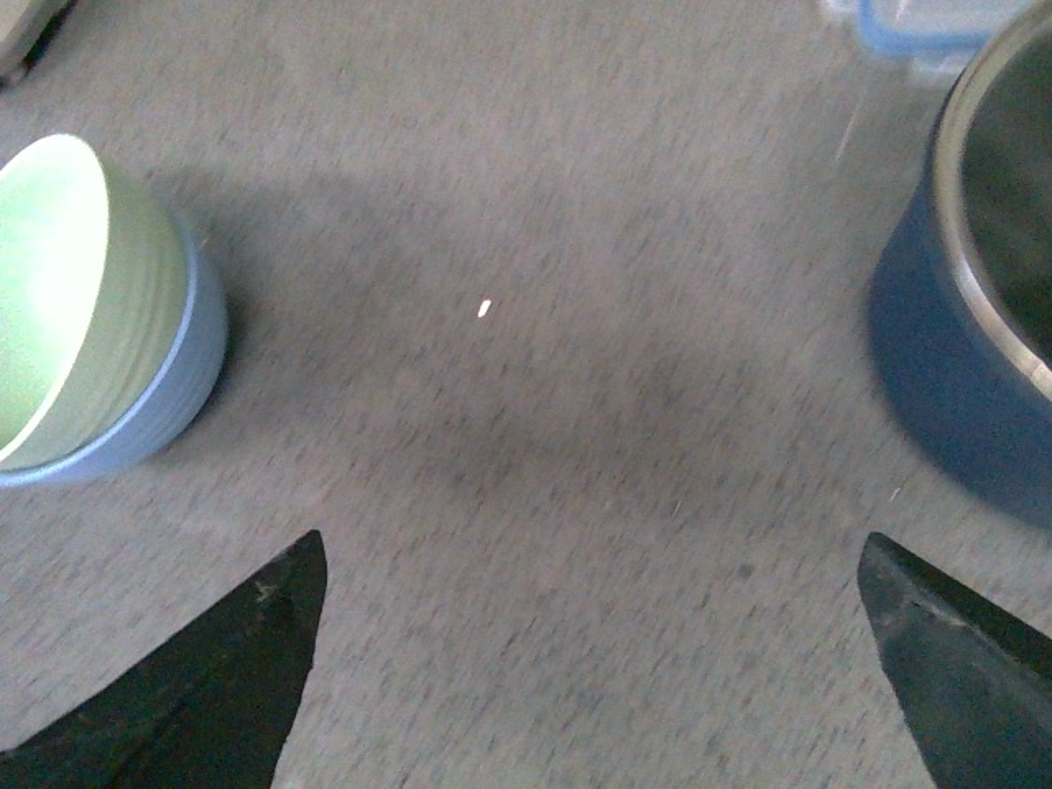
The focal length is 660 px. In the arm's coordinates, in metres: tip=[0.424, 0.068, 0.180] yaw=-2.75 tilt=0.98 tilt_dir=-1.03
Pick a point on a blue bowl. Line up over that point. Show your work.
Blue bowl: pixel (176, 393)
Spot straight below the gripper: (637, 644)
Gap right in the picture ≈ -0.178 m
Gap up in the picture ≈ 0.092 m
Picture right, in the arm's axes = (cos(yaw), sin(yaw)) = (cos(-2.75), sin(-2.75)) = (-0.924, -0.382)
Picture up, in the arm's axes = (-sin(yaw), cos(yaw)) = (0.382, -0.924)
Move = gap right × picture right + gap up × picture up = -0.178 × (-0.924, -0.382) + 0.092 × (0.382, -0.924) = (0.200, -0.017) m
Target = tip + move = (0.424, 0.068) + (0.200, -0.017) = (0.624, 0.051) m
Length of the move = √(0.200² + (-0.017)²) = 0.201 m
Already lined up (within 0.02 m)? 0.201 ≥ 0.02, so no
